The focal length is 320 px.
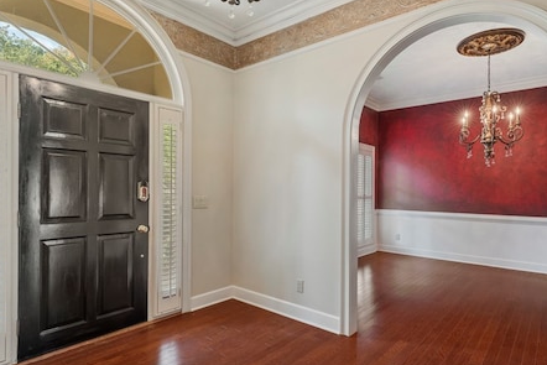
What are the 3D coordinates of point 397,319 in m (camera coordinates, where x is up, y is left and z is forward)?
(-1.40, -1.28, 3.14)

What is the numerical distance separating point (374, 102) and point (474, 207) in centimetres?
277

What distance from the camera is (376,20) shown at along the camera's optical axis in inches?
109

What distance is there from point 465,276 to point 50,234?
517 centimetres

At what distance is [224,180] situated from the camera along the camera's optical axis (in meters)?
3.90

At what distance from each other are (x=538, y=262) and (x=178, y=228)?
5.44m

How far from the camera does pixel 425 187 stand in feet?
20.0

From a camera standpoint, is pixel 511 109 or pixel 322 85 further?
pixel 511 109

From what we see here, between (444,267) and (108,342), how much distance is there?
4865 millimetres

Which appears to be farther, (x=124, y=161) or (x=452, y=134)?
(x=452, y=134)

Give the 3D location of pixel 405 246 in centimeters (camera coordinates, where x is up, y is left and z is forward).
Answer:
(-131, -270, 629)

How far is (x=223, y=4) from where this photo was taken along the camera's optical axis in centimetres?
337

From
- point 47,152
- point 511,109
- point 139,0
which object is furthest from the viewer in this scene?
point 511,109

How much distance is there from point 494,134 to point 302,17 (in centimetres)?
301

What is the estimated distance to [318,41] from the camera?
318cm

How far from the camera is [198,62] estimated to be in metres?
3.65

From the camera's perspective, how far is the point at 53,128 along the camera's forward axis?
9.04 ft

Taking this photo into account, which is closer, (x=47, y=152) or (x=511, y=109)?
(x=47, y=152)

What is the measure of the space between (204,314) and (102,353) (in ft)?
3.23

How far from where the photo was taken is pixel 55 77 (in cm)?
277

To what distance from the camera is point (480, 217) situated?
5.35m

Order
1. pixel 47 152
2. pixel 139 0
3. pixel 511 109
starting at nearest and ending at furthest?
pixel 47 152
pixel 139 0
pixel 511 109

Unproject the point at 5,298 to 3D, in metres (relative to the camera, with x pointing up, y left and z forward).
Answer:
(-0.85, 1.92, 2.53)
